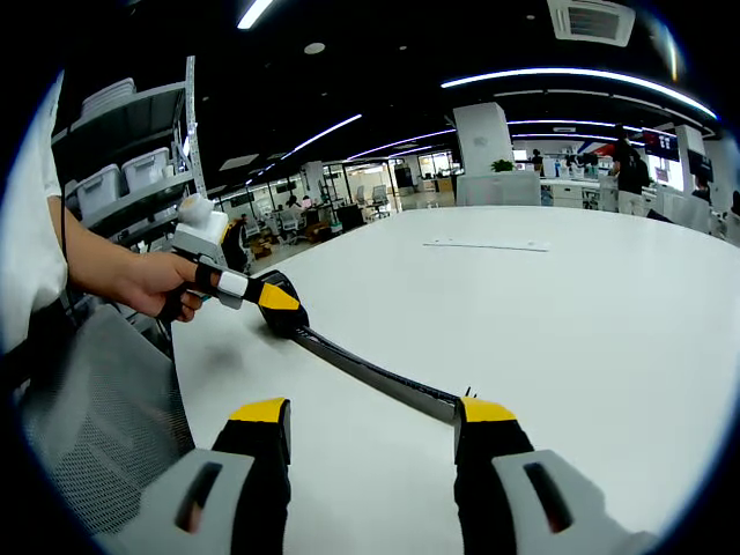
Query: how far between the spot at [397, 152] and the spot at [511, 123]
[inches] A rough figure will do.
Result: 124 in
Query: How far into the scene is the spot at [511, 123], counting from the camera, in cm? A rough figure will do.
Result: 438 cm
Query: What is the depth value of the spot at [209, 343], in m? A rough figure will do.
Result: 0.34 m
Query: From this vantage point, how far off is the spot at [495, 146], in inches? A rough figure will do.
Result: 156 in
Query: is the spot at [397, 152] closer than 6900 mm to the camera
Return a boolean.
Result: True
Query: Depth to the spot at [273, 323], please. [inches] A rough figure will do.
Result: 13 in
